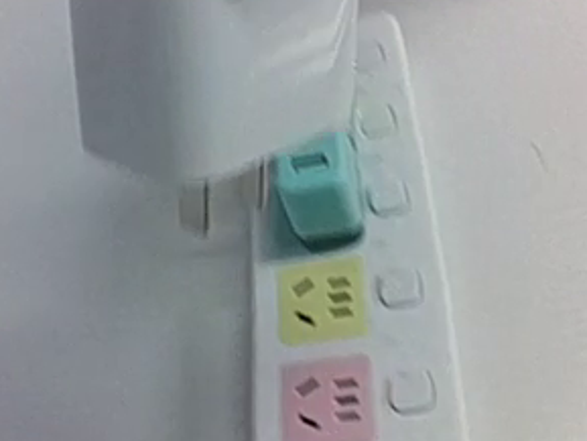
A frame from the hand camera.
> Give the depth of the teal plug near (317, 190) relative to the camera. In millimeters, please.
About 245 mm.
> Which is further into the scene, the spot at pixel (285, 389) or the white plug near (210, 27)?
The spot at pixel (285, 389) is more distant.
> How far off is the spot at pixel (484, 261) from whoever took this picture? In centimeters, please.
That's 29.3 cm.
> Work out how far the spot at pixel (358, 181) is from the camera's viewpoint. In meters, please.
Roughly 0.272 m from the viewpoint.
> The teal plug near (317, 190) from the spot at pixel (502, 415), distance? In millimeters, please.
roughly 114 mm
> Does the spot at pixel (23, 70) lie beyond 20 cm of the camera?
yes
